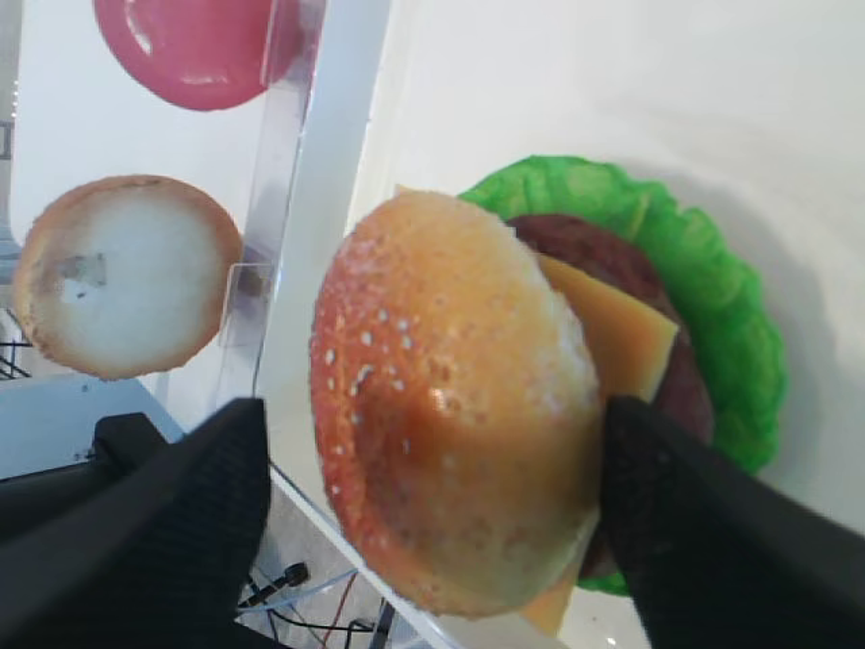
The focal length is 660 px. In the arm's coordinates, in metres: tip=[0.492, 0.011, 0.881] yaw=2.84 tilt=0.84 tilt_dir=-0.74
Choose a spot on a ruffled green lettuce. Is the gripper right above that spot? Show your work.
Ruffled green lettuce: at (717, 291)
Going straight down, the gripper lands at: (434, 438)
Error right in the picture ≈ 0.024 m
Error up in the picture ≈ 0.027 m
Picture right, in the arm's axes = (cos(yaw), sin(yaw)) = (cos(2.84), sin(2.84)) = (-0.955, 0.297)
Picture up, in the arm's axes = (-sin(yaw), cos(yaw)) = (-0.297, -0.955)
Move = error right × picture right + error up × picture up = 0.024 × (-0.955, 0.297) + 0.027 × (-0.297, -0.955) = (-0.031, -0.019) m
New position = tip + move = (0.492, 0.011) + (-0.031, -0.019) = (0.461, -0.008) m
Distance to move = √((-0.031)² + (-0.019)²) = 0.036 m
Lined up (within 0.02 m)? 0.036 ≥ 0.02, so no
